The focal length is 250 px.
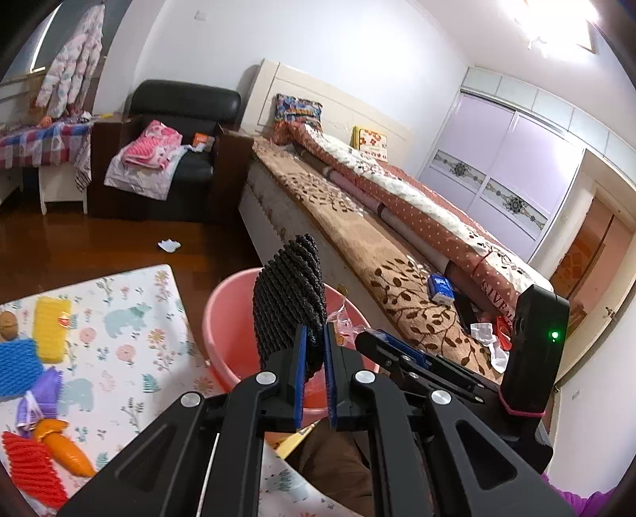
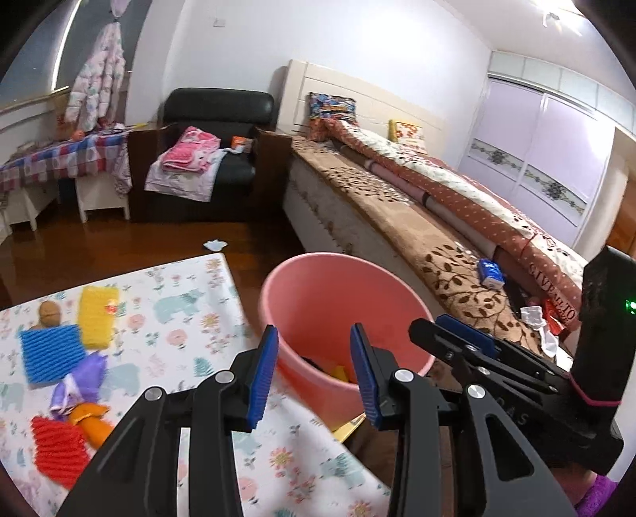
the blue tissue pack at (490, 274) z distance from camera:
443 millimeters
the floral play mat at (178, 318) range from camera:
248 millimeters
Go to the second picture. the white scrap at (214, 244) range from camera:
1164 millimeters
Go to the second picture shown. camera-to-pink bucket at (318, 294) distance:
384 millimeters
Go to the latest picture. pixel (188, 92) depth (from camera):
1203 millimeters
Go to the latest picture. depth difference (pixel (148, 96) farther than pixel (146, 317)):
880 millimeters
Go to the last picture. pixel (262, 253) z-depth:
1201 millimeters
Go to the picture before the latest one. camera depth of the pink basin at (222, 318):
291 millimeters
